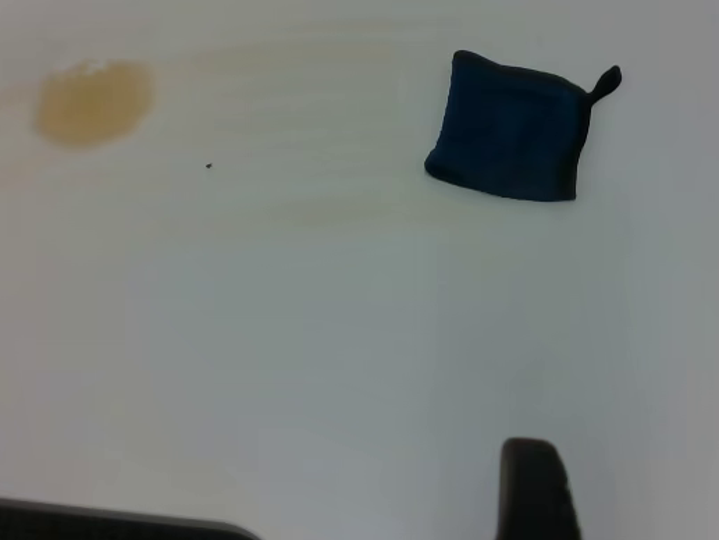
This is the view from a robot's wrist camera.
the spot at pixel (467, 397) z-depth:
51 cm
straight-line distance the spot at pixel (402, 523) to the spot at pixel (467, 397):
8 cm
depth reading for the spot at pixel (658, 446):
49 cm
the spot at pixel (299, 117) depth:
63 cm
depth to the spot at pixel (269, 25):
68 cm
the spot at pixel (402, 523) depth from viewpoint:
47 cm
